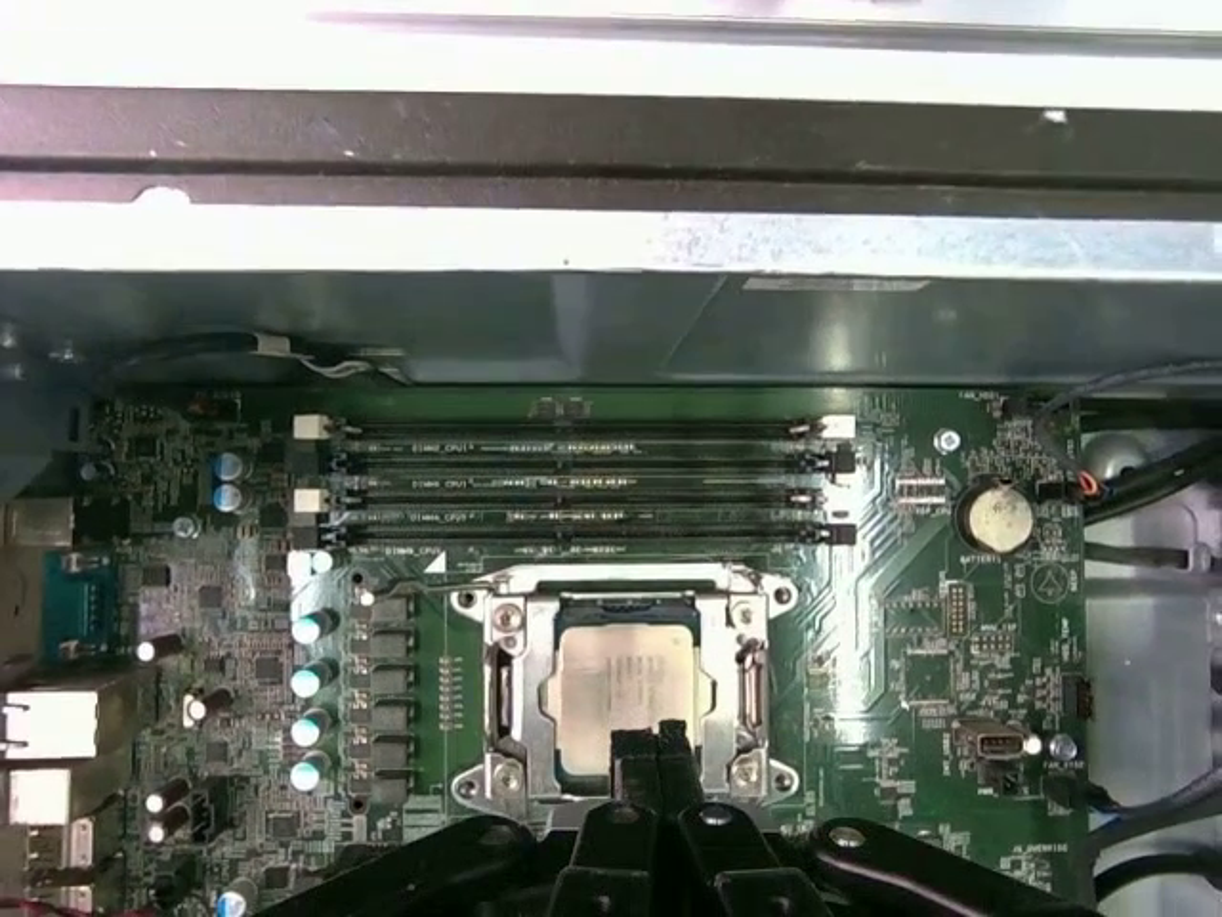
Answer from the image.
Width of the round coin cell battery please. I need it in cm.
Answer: About 2 cm.
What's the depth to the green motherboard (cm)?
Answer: About 23 cm.
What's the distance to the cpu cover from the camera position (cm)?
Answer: About 22 cm.
